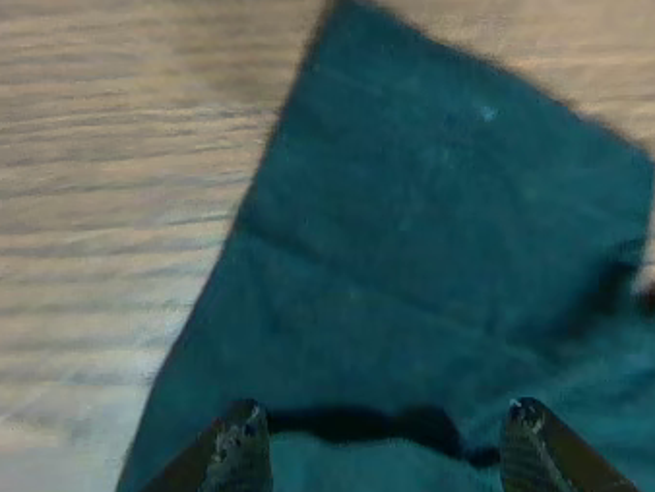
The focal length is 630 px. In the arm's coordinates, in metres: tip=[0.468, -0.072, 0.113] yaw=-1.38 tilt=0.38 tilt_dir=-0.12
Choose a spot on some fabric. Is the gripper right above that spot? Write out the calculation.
Fabric: pixel (417, 297)
Where the gripper would land: (339, 272)
Offset right in the picture ≈ 0.028 m
Offset up in the picture ≈ -0.008 m
Picture right, in the arm's axes = (cos(yaw), sin(yaw)) = (cos(-1.38), sin(-1.38)) = (0.190, -0.982)
Picture up, in the arm's axes = (-sin(yaw), cos(yaw)) = (0.982, 0.190)
Move = offset right · picture right + offset up · picture up = 0.028 · (0.190, -0.982) + (-0.008) · (0.982, 0.190) = (-0.003, -0.029) m
Target = tip + move = (0.468, -0.072) + (-0.003, -0.029) = (0.465, -0.101) m
Distance to move = √((-0.003)² + (-0.029)²) = 0.029 m
Lined up (within 0.02 m)? 0.029 ≥ 0.02, so no
